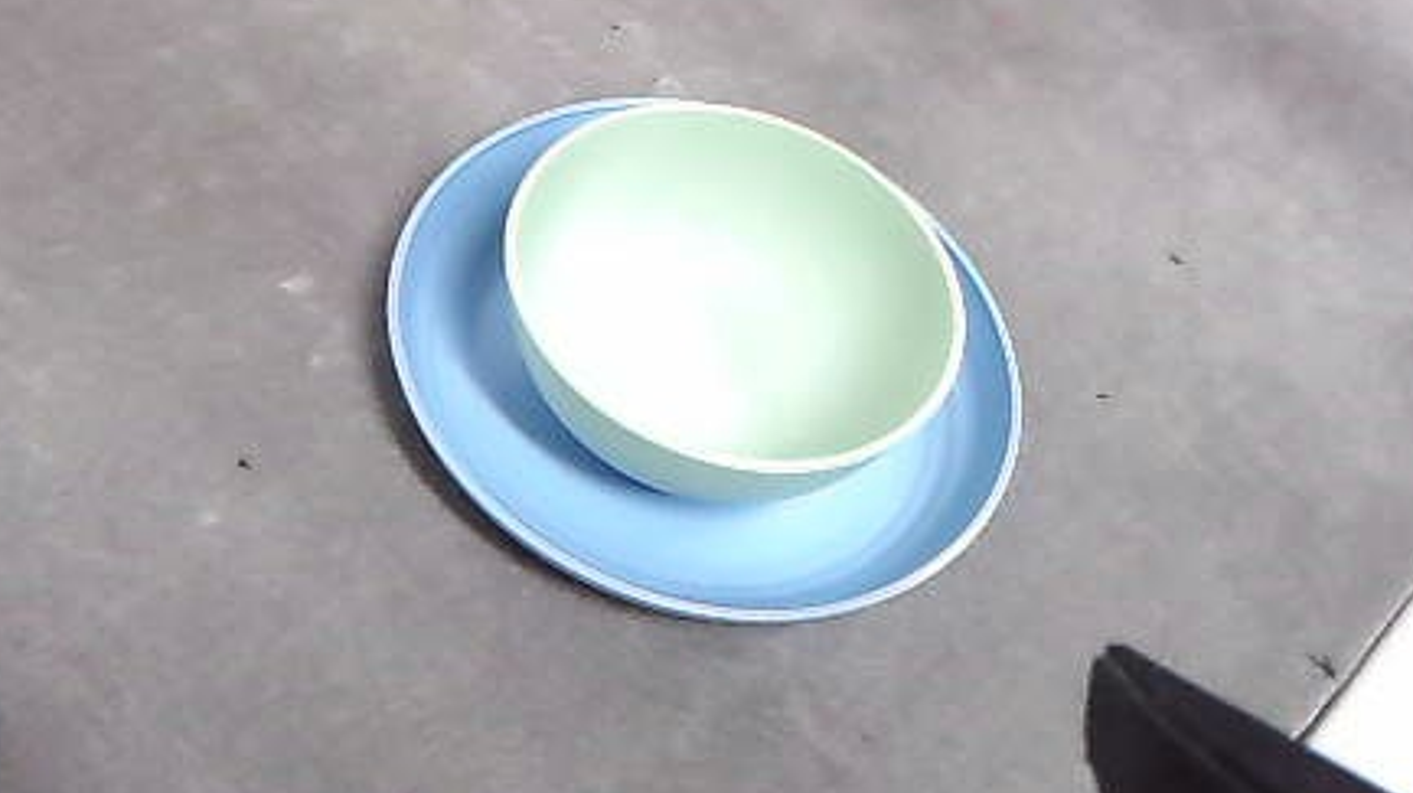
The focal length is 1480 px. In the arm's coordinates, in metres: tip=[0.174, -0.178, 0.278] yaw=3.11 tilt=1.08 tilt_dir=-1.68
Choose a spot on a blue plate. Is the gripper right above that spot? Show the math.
Blue plate: at (837, 549)
Spot straight below the gripper: below the image
Gap right in the image ≈ 0.119 m
Gap up in the image ≈ 0.186 m
Image right, in the arm's axes = (cos(yaw), sin(yaw)) = (cos(3.11), sin(3.11)) = (-1.000, 0.032)
Image up, in the arm's axes = (-sin(yaw), cos(yaw)) = (-0.032, -1.000)
Move = gap right × image right + gap up × image up = 0.119 × (-1.000, 0.032) + 0.186 × (-0.032, -1.000) = (-0.125, -0.182) m
New position = tip + move = (0.174, -0.178) + (-0.125, -0.182) = (0.049, -0.360) m
Distance to move = √((-0.125)² + (-0.182)²) = 0.221 m
Lined up (within 0.02 m)? 0.221 ≥ 0.02, so no
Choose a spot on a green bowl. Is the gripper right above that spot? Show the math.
Green bowl: at (735, 298)
Spot straight below the gripper: below the image
Gap right in the image ≈ 0.098 m
Gap up in the image ≈ 0.286 m
Image right, in the arm's axes = (cos(yaw), sin(yaw)) = (cos(3.11), sin(3.11)) = (-1.000, 0.032)
Image up, in the arm's axes = (-sin(yaw), cos(yaw)) = (-0.032, -1.000)
Move = gap right × image right + gap up × image up = 0.098 × (-1.000, 0.032) + 0.286 × (-0.032, -1.000) = (-0.107, -0.283) m
New position = tip + move = (0.174, -0.178) + (-0.107, -0.283) = (0.067, -0.461) m
Distance to move = √((-0.107)² + (-0.283)²) = 0.303 m
Lined up (within 0.02 m)? 0.303 ≥ 0.02, so no
